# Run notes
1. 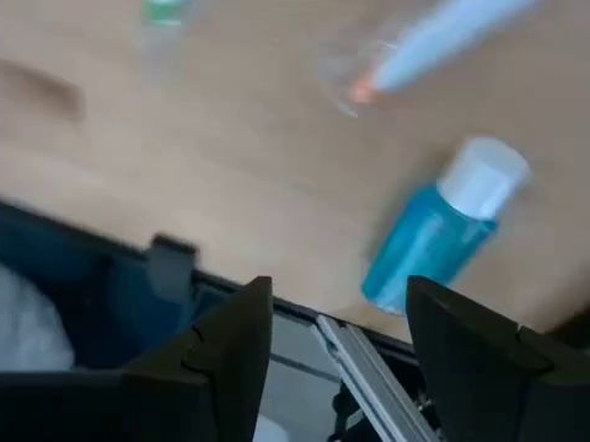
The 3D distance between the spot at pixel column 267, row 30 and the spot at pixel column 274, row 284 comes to 15.0 cm.
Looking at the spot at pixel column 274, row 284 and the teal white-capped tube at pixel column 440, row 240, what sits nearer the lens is the teal white-capped tube at pixel column 440, row 240.
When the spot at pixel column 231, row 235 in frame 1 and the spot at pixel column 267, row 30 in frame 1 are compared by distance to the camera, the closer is the spot at pixel column 267, row 30 in frame 1.
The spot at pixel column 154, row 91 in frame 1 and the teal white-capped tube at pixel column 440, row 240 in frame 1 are 13.5 cm apart.
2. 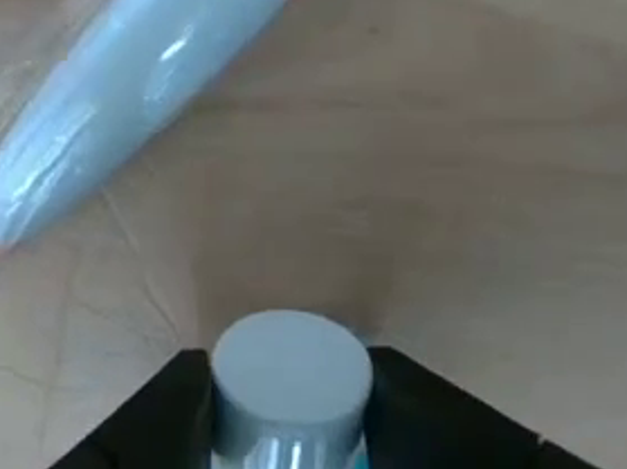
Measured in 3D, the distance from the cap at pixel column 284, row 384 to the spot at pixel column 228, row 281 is 2.6 cm.
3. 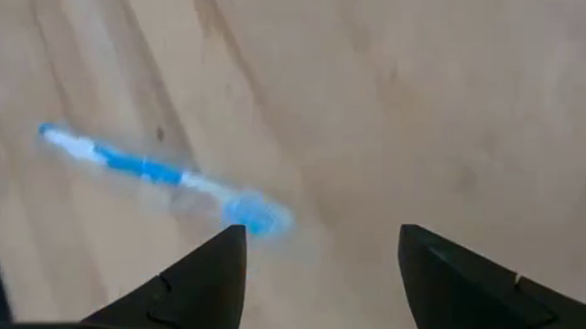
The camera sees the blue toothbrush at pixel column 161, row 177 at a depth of 22.1 cm.
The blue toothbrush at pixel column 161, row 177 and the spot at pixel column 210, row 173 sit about 3.2 cm from each other.
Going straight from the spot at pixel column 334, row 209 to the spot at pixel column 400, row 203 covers 2.9 cm.
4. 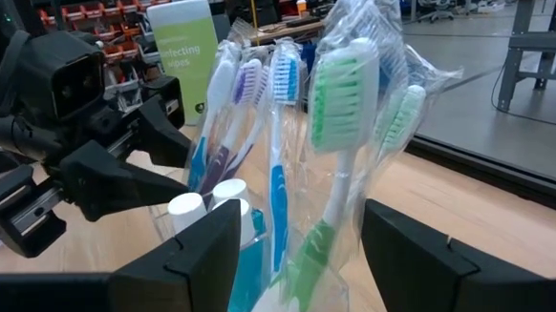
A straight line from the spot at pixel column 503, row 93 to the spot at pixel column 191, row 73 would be 249.0 cm long.
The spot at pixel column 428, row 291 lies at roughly 6.8 cm from the camera.
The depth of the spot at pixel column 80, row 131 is 22.5 cm.
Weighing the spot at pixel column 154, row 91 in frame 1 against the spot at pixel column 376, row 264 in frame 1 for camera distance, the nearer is the spot at pixel column 154, row 91 in frame 1.
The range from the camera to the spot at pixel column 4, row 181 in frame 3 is 28.1 cm.
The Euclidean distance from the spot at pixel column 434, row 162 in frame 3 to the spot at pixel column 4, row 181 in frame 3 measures 28.5 cm.
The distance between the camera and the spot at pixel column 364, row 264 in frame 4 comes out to 25.2 cm.
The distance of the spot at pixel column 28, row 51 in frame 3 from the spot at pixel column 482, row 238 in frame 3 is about 29.6 cm.
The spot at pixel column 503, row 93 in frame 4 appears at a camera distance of 225.7 cm.
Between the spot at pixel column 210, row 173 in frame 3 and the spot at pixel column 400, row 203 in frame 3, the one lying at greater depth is the spot at pixel column 210, row 173 in frame 3.
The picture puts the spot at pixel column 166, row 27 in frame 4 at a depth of 50.5 cm.
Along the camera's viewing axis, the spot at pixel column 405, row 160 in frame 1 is 16.3 cm out.
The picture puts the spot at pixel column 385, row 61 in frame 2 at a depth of 9.7 cm.
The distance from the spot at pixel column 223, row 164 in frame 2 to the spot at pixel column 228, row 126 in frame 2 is 0.6 cm.
